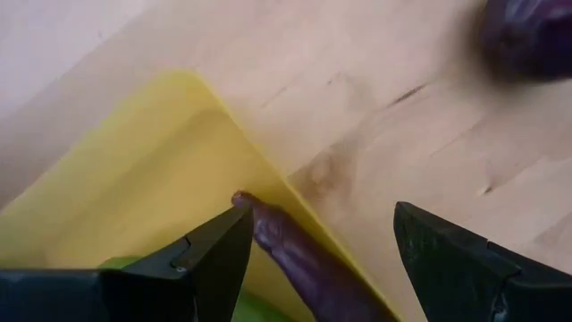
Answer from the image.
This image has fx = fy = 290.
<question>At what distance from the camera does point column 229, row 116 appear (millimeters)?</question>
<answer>I'd estimate 193 millimeters.</answer>
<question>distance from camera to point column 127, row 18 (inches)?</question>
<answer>Somewhere near 7.3 inches.</answer>
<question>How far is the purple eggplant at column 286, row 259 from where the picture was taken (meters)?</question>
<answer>Somewhere near 0.154 meters.</answer>
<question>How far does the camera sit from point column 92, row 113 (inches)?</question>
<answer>Point column 92, row 113 sits about 7.6 inches away.</answer>
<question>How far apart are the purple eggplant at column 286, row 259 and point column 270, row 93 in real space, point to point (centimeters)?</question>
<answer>Somewhere around 10.5 centimeters.</answer>
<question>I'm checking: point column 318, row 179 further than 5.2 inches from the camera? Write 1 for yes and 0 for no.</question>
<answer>1</answer>
